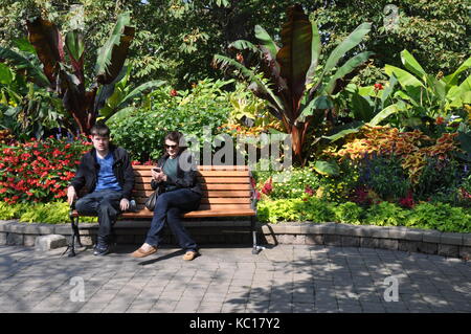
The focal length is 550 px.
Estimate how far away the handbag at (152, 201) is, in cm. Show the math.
Endpoints: (156, 190), (149, 210)
Actual span ≈ 26.1 cm
Span in pixels = √((156 − 149)² + (210 − 190)²) = 21 px
Distance = focal length × actual span ÷ span in pixels = 550 × 26.1 ÷ 21 = 683.6 cm
